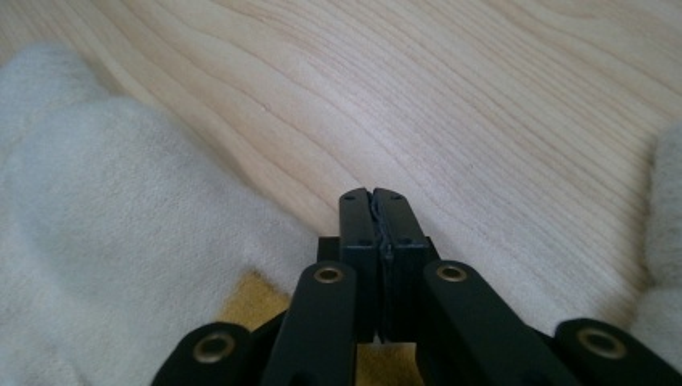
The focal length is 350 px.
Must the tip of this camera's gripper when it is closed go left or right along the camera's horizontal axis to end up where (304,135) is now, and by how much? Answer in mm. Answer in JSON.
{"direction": "left", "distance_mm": 22}

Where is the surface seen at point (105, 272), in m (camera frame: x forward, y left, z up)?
(0.105, 0.071, -0.024)

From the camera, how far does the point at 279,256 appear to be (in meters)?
0.09

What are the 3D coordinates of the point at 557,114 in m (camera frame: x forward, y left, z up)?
(0.123, -0.077, 0.028)

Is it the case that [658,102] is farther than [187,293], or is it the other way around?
[658,102]

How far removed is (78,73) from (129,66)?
0.02 metres

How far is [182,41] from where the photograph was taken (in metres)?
0.15

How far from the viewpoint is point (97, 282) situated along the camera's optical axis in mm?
106

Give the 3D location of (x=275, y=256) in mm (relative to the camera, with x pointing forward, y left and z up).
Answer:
(92, 17, -17)

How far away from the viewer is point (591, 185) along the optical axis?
0.11m

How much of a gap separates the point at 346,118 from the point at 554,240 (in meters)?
0.08

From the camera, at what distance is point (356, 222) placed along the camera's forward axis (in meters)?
0.08

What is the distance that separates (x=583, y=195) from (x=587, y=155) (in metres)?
0.01

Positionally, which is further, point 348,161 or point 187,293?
point 348,161

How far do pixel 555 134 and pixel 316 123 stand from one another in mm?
84

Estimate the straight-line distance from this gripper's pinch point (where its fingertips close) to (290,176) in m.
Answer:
0.03

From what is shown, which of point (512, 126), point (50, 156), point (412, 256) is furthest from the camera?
point (512, 126)

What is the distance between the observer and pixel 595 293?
0.10 meters

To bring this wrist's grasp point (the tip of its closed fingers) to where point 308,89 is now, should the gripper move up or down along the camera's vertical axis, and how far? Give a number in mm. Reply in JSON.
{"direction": "up", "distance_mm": 46}

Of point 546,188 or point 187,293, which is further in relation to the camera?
point 546,188

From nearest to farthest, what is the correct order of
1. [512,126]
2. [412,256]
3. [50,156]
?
[412,256]
[50,156]
[512,126]

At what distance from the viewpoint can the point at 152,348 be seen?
0.09 meters

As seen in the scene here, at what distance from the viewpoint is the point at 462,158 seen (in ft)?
0.39

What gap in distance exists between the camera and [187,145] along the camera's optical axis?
11.5 centimetres

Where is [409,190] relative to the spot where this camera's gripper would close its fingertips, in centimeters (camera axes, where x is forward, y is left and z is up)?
(0.5, -1.4, 0.7)

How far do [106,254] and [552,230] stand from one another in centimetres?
13.6

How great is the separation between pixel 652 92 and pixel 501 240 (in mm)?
80
